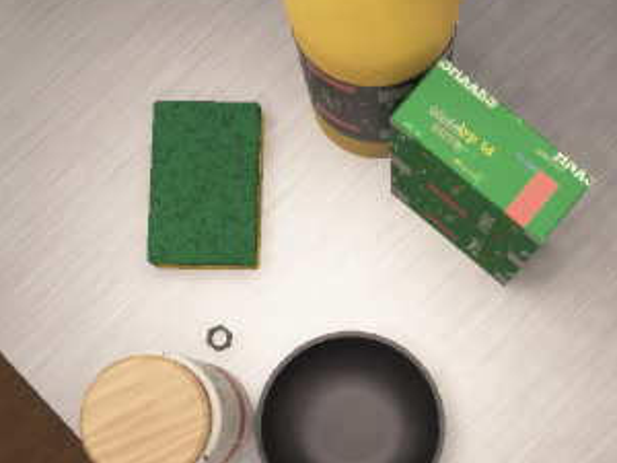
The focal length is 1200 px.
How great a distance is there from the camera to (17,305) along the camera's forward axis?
0.674 m

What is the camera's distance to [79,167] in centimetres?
68.4

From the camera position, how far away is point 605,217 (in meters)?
0.659

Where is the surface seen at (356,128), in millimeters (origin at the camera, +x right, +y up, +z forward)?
(25, 52, 607)

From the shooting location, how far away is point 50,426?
1483 millimetres

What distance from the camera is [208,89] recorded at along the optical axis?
68.6cm

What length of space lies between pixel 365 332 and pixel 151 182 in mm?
141

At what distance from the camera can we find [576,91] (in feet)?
2.200

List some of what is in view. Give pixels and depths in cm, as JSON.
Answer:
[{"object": "bowl", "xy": [350, 426], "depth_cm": 64.7}, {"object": "sponge", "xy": [206, 186], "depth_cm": 65.1}, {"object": "box", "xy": [480, 171], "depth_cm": 49.3}]

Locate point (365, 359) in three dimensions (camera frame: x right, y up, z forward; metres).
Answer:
(0.031, -0.069, 0.646)

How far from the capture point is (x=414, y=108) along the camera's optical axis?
49.9cm

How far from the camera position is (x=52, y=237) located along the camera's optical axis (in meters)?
0.679
